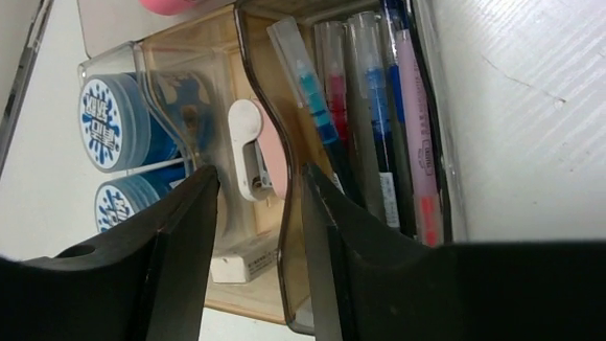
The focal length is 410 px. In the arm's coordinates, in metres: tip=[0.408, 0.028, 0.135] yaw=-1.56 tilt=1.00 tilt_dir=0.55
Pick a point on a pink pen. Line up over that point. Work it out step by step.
Pink pen: at (414, 96)
Going straight down, the gripper lands at: (375, 142)
Gap right in the image ≈ 0.025 m
Gap up in the image ≈ 0.026 m
Image right, in the arm's axes = (cos(yaw), sin(yaw)) = (cos(-1.56), sin(-1.56)) = (0.011, -1.000)
Image up, in the arm's axes = (-sin(yaw), cos(yaw)) = (1.000, 0.011)
Move = gap right × image right + gap up × image up = 0.025 × (0.011, -1.000) + 0.026 × (1.000, 0.011) = (0.026, -0.025) m
New position = tip + move = (0.408, 0.028) + (0.026, -0.025) = (0.434, 0.003) m
Length of the move = √(0.026² + (-0.025)²) = 0.036 m
Lined up before the move (within 0.02 m)? 0.036 ≥ 0.02, so no
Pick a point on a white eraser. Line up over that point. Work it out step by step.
White eraser: at (237, 266)
Going straight down, the gripper lands at: (375, 142)
Gap right in the image ≈ -0.059 m
Gap up in the image ≈ -0.067 m
Image right, in the arm's axes = (cos(yaw), sin(yaw)) = (cos(-1.56), sin(-1.56)) = (0.011, -1.000)
Image up, in the arm's axes = (-sin(yaw), cos(yaw)) = (1.000, 0.011)
Move = gap right × image right + gap up × image up = -0.059 × (0.011, -1.000) + (-0.067) × (1.000, 0.011) = (-0.068, 0.058) m
New position = tip + move = (0.408, 0.028) + (-0.068, 0.058) = (0.340, 0.086) m
Length of the move = √((-0.068)² + 0.058²) = 0.089 m
Lined up before the move (within 0.02 m)? 0.089 ≥ 0.02, so no
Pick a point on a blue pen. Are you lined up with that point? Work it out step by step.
Blue pen: at (284, 33)
Going straight down, the gripper lands at: (375, 142)
Gap right in the image ≈ -0.037 m
Gap up in the image ≈ 0.058 m
Image right, in the arm's axes = (cos(yaw), sin(yaw)) = (cos(-1.56), sin(-1.56)) = (0.011, -1.000)
Image up, in the arm's axes = (-sin(yaw), cos(yaw)) = (1.000, 0.011)
Move = gap right × image right + gap up × image up = -0.037 × (0.011, -1.000) + 0.058 × (1.000, 0.011) = (0.058, 0.038) m
New position = tip + move = (0.408, 0.028) + (0.058, 0.038) = (0.466, 0.066) m
Length of the move = √(0.058² + 0.038²) = 0.069 m
Lined up (within 0.02 m)? 0.069 ≥ 0.02, so no
